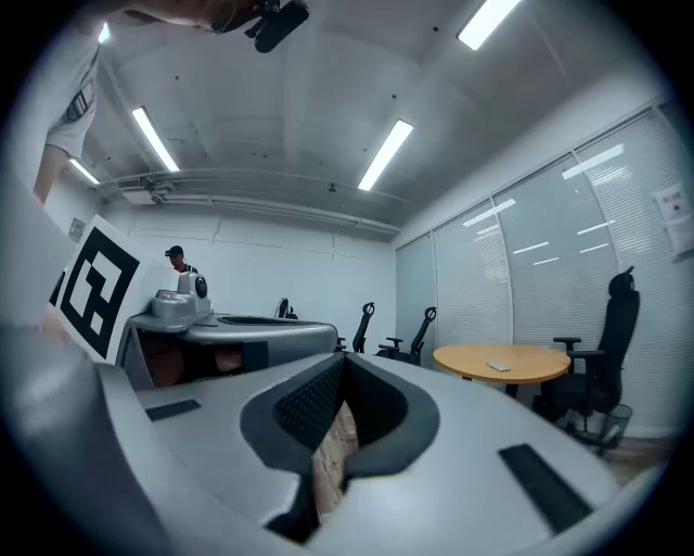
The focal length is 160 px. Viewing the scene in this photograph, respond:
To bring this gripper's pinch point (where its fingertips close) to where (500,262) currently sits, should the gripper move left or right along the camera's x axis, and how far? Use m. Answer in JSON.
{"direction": "right", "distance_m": 1.644}

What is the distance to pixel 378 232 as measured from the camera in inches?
149.07

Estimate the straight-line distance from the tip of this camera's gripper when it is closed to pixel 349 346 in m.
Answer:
3.213

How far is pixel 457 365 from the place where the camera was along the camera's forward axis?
77.3cm

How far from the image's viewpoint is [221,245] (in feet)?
8.908

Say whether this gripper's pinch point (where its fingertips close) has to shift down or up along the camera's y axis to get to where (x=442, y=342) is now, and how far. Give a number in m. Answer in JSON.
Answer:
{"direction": "down", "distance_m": 0.925}

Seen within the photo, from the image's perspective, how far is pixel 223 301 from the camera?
255.2 cm

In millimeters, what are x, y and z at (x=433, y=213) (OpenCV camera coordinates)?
(1429, -1012, 2488)

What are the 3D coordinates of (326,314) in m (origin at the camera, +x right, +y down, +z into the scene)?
(-0.411, 0.783, 3.051)

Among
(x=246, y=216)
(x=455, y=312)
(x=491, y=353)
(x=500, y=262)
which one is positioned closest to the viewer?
(x=491, y=353)

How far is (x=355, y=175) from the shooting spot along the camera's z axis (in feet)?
9.996

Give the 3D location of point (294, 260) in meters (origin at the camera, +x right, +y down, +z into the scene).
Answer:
(-1.058, -0.261, 3.100)

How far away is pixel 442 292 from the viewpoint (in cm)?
217.0

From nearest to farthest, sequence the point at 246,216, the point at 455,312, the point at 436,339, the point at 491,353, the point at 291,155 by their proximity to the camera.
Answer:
the point at 491,353 < the point at 455,312 < the point at 436,339 < the point at 291,155 < the point at 246,216

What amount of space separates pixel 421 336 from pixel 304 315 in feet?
6.765

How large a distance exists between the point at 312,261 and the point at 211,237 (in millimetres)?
2137

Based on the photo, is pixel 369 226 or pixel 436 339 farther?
pixel 369 226

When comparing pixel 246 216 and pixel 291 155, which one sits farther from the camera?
pixel 246 216

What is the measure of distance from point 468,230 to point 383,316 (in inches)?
86.82

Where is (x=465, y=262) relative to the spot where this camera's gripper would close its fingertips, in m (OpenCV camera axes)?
(1.521, -0.197, 1.739)

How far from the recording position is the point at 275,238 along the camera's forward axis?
3078 mm

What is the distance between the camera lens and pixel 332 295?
315.4cm

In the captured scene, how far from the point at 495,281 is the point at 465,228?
31.99 inches

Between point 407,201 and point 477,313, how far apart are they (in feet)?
7.087

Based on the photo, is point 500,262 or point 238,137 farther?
point 238,137

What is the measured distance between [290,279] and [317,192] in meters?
1.932

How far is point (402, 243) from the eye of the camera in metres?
3.281
